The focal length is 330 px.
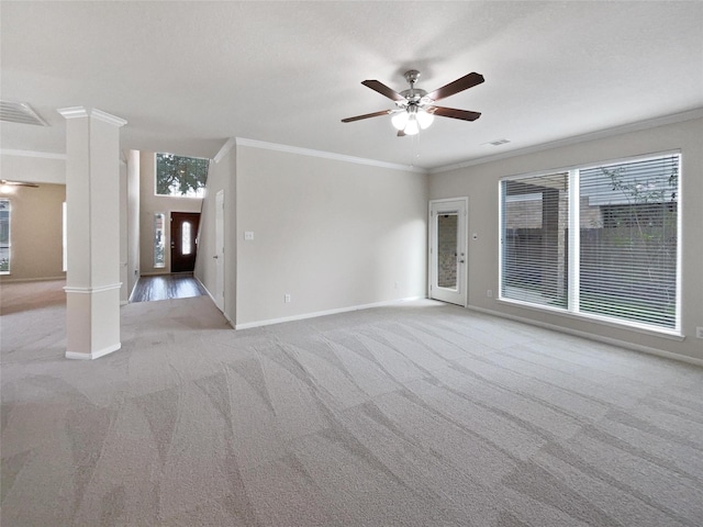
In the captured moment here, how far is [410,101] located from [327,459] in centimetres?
276

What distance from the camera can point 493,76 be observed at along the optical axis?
109 inches

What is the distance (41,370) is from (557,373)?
5174 millimetres

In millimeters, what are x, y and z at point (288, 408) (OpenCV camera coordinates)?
(-501, 1155, 2590)

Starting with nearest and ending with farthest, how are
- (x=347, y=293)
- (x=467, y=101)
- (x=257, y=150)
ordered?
(x=467, y=101)
(x=257, y=150)
(x=347, y=293)

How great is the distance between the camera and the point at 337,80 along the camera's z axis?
2.85 m

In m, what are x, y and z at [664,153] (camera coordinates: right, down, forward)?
(3.60, -1.27, 3.76)

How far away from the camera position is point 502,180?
555 cm

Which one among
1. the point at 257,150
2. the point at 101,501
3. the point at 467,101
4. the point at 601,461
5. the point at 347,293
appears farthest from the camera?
the point at 347,293

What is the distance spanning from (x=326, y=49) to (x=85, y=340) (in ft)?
12.6

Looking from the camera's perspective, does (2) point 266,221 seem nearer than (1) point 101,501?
No

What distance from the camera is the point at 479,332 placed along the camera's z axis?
467 centimetres

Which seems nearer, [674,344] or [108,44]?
[108,44]

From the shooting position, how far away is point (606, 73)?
8.89ft

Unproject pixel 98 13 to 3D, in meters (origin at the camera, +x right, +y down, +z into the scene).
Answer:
(-1.56, -1.54, 2.01)

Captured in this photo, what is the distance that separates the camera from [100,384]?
297 cm

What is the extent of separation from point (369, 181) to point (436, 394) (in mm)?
4201

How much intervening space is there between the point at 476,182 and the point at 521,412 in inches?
174

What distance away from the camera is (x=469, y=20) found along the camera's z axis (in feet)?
6.77

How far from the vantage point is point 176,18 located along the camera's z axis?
2.05 metres

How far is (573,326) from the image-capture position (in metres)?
4.61

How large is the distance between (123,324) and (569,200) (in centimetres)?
681

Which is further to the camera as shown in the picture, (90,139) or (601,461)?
(90,139)
